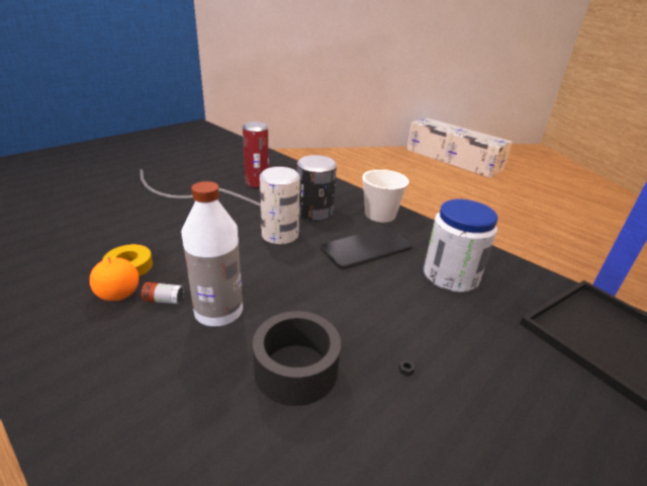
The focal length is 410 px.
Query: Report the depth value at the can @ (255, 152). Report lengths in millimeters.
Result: Around 856 millimeters.
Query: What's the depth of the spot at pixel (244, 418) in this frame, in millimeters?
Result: Around 432 millimeters.
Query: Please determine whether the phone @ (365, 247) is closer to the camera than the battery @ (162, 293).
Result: Nope.
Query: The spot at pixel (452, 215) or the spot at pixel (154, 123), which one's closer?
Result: The spot at pixel (452, 215).
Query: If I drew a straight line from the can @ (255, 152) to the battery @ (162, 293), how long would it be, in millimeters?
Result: Around 401 millimeters.
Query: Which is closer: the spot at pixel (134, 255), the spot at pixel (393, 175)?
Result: The spot at pixel (134, 255).
